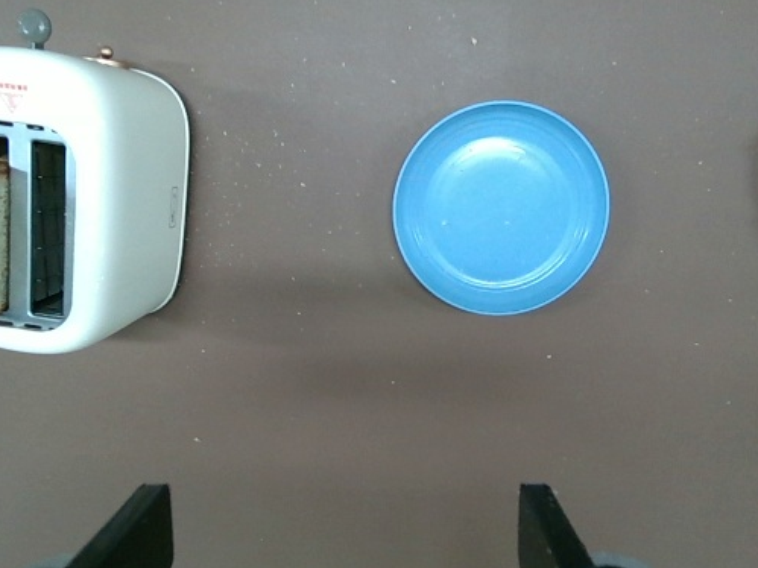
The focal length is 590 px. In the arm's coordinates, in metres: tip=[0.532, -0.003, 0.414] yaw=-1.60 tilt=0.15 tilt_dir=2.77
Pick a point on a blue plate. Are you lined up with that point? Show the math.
Blue plate: at (503, 190)
Where the gripper would land: (395, 241)
Gap right in the image ≈ 0.102 m
Gap up in the image ≈ 0.044 m
Image right, in the arm's axes = (cos(yaw), sin(yaw)) = (cos(-1.60), sin(-1.60)) = (-0.029, -1.000)
Image up, in the arm's axes = (-sin(yaw), cos(yaw)) = (1.000, -0.029)
Move = gap right * image right + gap up * image up = 0.102 * (-0.029, -1.000) + 0.044 * (1.000, -0.029) = (0.041, -0.103) m
New position = tip + move = (0.532, -0.003) + (0.041, -0.103) = (0.573, -0.106) m
Distance to move = sqrt(0.041^2 + (-0.103)^2) = 0.111 m
Lined up (within 0.02 m)? 0.111 >= 0.02, so no
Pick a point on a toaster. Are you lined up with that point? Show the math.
Toaster: at (91, 131)
Where the gripper would land: (395, 241)
Gap right in the image ≈ -0.205 m
Gap up in the image ≈ 0.106 m
Image right, in the arm's axes = (cos(yaw), sin(yaw)) = (cos(-1.60), sin(-1.60)) = (-0.029, -1.000)
Image up, in the arm's axes = (-sin(yaw), cos(yaw)) = (1.000, -0.029)
Move = gap right * image right + gap up * image up = -0.205 * (-0.029, -1.000) + 0.106 * (1.000, -0.029) = (0.112, 0.202) m
New position = tip + move = (0.532, -0.003) + (0.112, 0.202) = (0.644, 0.199) m
Distance to move = sqrt(0.112^2 + 0.202^2) = 0.231 m
Lined up (within 0.02 m)? 0.231 >= 0.02, so no
